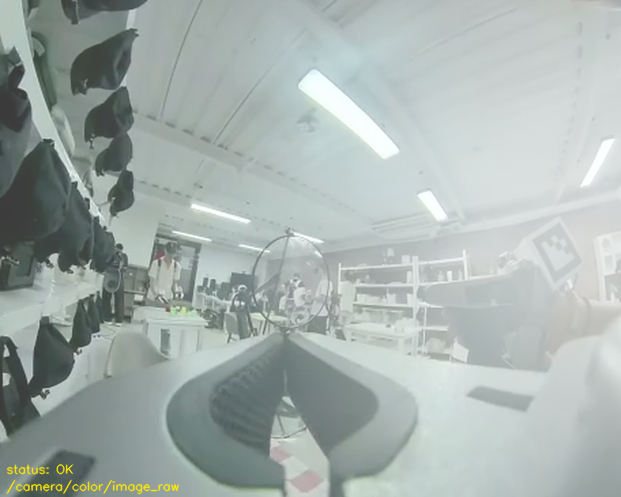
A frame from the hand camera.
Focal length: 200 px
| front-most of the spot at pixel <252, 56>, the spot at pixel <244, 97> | the spot at pixel <252, 56> |
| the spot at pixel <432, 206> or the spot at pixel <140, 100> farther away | the spot at pixel <432, 206> |
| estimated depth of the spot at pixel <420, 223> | 4.15 m |
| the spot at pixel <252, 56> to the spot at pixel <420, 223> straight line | 4.15 m |
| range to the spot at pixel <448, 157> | 2.33 m |
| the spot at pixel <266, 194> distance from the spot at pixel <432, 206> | 2.80 m |
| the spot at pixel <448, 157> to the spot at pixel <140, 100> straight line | 3.71 m |
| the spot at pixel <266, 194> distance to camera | 3.66 m |
